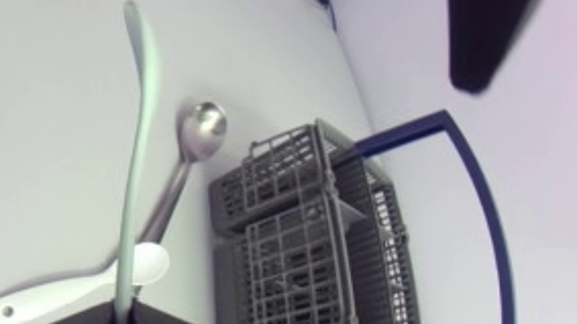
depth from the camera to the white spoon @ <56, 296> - 23.2cm
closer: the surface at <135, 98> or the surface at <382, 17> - the surface at <135, 98>
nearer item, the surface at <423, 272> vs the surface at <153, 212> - the surface at <153, 212>
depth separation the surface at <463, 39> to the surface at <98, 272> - 13.1cm
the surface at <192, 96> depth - 44.2cm
